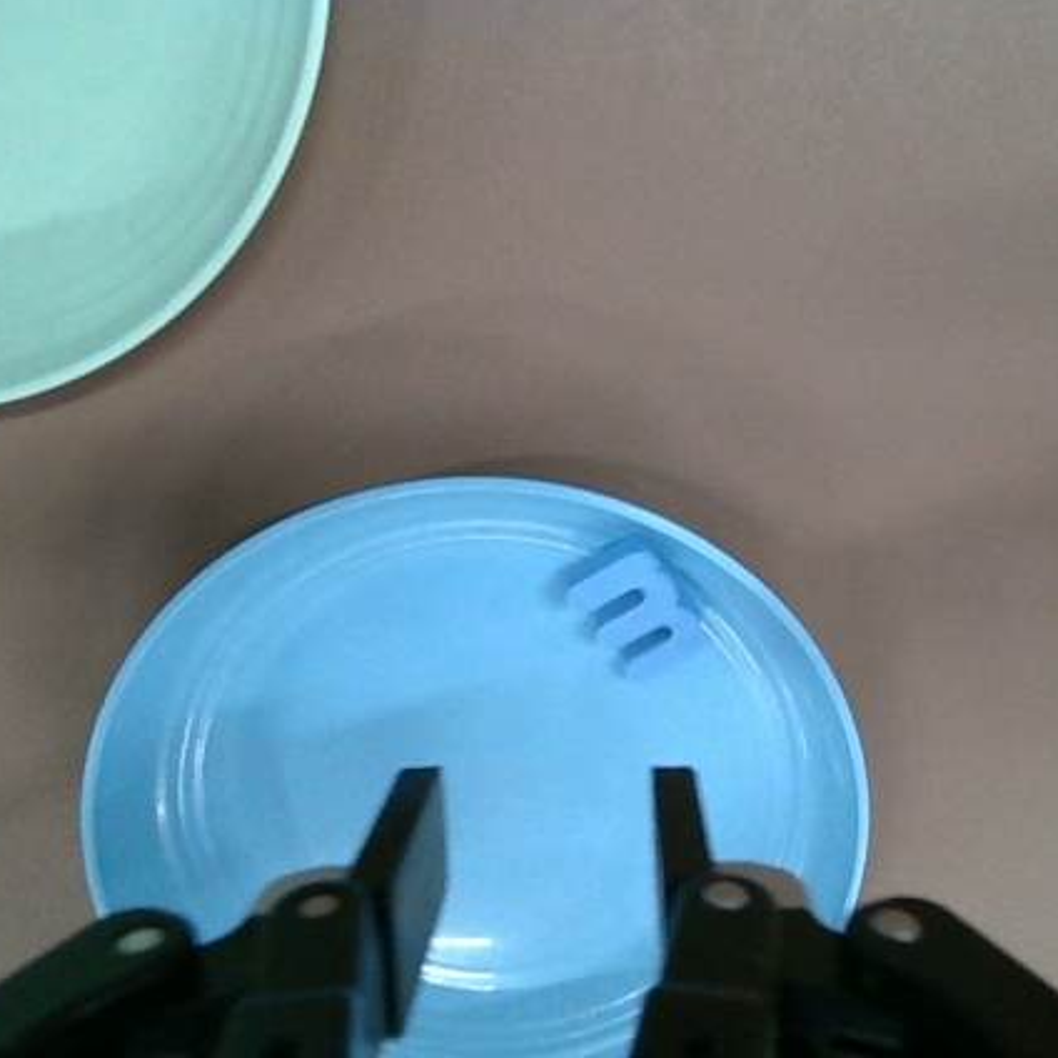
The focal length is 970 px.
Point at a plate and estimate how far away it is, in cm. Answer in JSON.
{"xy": [435, 622], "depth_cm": 24.4}
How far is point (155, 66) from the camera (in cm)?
20.9
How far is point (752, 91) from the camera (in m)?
0.225
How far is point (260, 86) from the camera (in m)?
0.205
